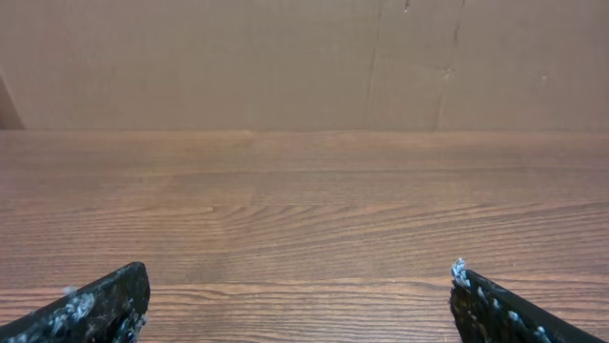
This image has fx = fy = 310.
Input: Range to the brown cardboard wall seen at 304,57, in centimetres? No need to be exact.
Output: 56 cm
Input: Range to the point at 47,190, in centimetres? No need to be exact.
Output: 42 cm
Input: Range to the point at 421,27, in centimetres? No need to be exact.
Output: 54 cm
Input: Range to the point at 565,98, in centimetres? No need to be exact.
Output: 62 cm
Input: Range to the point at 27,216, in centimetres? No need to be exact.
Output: 38 cm
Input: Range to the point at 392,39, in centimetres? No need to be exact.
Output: 55 cm
